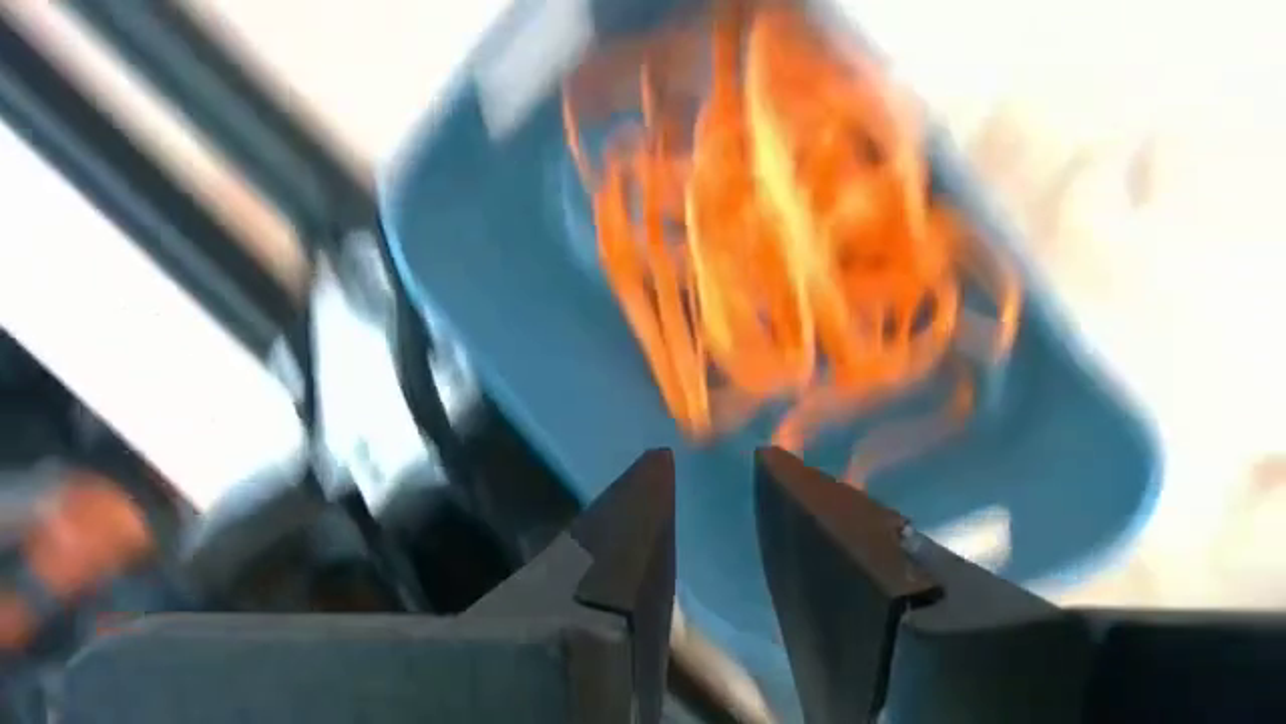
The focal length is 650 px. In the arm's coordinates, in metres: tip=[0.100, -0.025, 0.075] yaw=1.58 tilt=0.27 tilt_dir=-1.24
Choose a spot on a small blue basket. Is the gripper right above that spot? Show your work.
Small blue basket: at (1051, 461)
Going straight down, the gripper lands at: (753, 335)
Offset right in the image ~ 0.071 m
Offset up in the image ~ -0.018 m
Image right, in the arm's axes = (cos(yaw), sin(yaw)) = (cos(1.58), sin(1.58)) = (-0.009, 1.000)
Image up, in the arm's axes = (-sin(yaw), cos(yaw)) = (-1.000, -0.009)
Move = offset right * image right + offset up * image up = 0.071 * (-0.009, 1.000) + (-0.018) * (-1.000, -0.009) = (0.017, 0.071) m
Goal = tip + move = (0.100, -0.025) + (0.017, 0.071) = (0.117, 0.046) m
Length of the move = sqrt(0.017**2 + 0.071**2) = 0.073 m
Lined up (within 0.02 m)? 0.073 >= 0.02, so no
